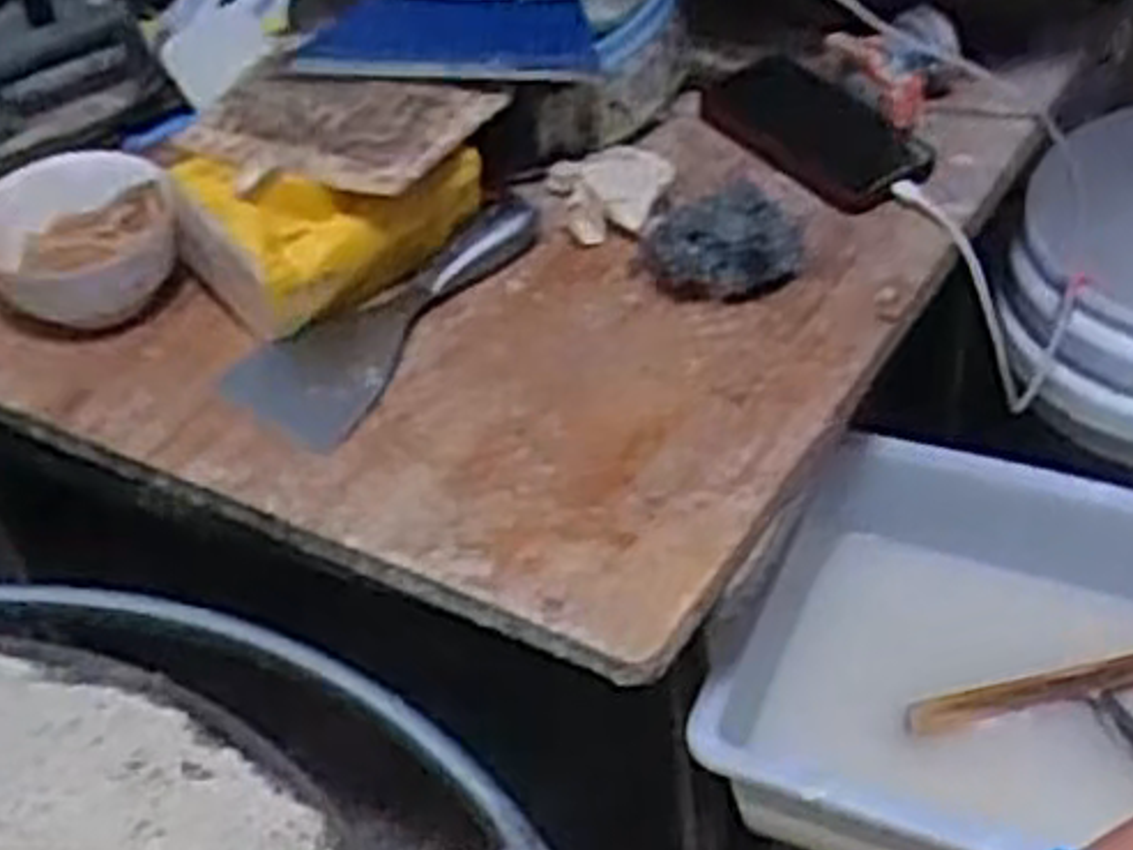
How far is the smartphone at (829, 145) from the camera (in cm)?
97.3
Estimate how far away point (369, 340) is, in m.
0.879
